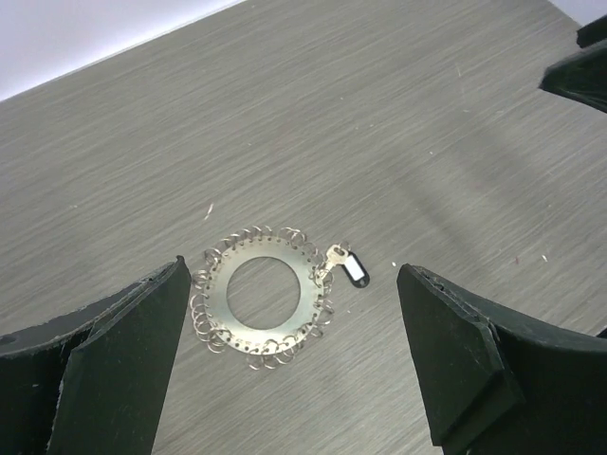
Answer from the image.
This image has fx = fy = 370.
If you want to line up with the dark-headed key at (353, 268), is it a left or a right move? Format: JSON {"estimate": "right"}
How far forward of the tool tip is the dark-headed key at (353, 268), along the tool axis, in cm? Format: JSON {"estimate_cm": 16.5}
